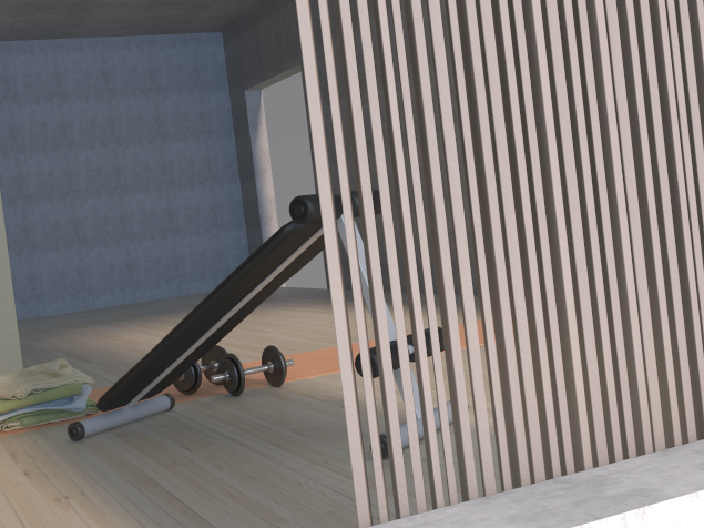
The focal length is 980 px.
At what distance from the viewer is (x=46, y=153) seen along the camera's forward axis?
9673 millimetres

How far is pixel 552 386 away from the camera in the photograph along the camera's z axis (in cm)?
156

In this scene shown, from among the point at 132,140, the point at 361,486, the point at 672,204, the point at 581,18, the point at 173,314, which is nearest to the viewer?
the point at 361,486

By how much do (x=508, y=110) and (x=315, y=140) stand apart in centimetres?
34

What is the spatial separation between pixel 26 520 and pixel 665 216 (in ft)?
5.73

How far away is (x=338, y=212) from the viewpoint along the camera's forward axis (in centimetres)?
292

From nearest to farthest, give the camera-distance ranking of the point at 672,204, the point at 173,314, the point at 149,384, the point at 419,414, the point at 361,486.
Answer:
the point at 361,486
the point at 672,204
the point at 419,414
the point at 149,384
the point at 173,314

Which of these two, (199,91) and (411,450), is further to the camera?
(199,91)

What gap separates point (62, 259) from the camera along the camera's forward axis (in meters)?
9.74

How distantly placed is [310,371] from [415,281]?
3011mm

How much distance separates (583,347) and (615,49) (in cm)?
47

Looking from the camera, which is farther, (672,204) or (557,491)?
(672,204)

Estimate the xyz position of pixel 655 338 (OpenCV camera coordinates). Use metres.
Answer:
(0.49, 0.12, 1.65)

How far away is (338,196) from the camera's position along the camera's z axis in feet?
9.61

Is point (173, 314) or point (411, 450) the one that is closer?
point (411, 450)

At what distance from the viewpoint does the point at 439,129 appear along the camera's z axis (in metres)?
6.99

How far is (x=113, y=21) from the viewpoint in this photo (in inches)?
366

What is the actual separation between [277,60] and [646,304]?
806 centimetres

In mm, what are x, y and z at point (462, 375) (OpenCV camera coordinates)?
(159, 160, 1437)

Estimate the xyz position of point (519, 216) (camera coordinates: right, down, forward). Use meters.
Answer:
(0.25, -0.07, 1.53)

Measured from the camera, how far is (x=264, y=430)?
128 inches

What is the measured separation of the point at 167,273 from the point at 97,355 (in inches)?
174

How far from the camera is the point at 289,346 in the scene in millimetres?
5287
